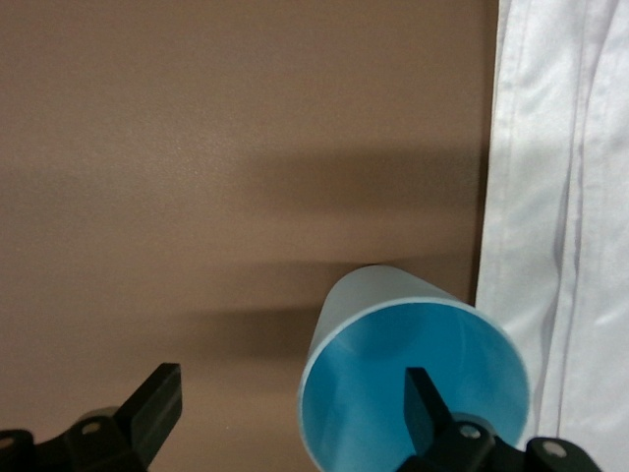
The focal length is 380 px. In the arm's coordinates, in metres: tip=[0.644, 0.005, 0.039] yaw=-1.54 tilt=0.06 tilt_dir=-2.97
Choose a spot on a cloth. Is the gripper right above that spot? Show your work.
Cloth: pixel (553, 280)
Spot straight below the gripper: (297, 344)
Offset right in the image ≈ 0.135 m
Offset up in the image ≈ 0.034 m
Image right, in the arm's axes = (cos(yaw), sin(yaw)) = (cos(-1.54), sin(-1.54)) = (0.031, -1.000)
Image up, in the arm's axes = (-sin(yaw), cos(yaw)) = (1.000, 0.031)
Move = offset right × image right + offset up × image up = 0.135 × (0.031, -1.000) + 0.034 × (1.000, 0.031) = (0.038, -0.134) m
Goal = tip + move = (0.644, 0.005) + (0.038, -0.134) = (0.682, -0.129) m
Distance to move = √(0.038² + (-0.134)²) = 0.139 m
Lined up (within 0.02 m)? 0.139 ≥ 0.02, so no
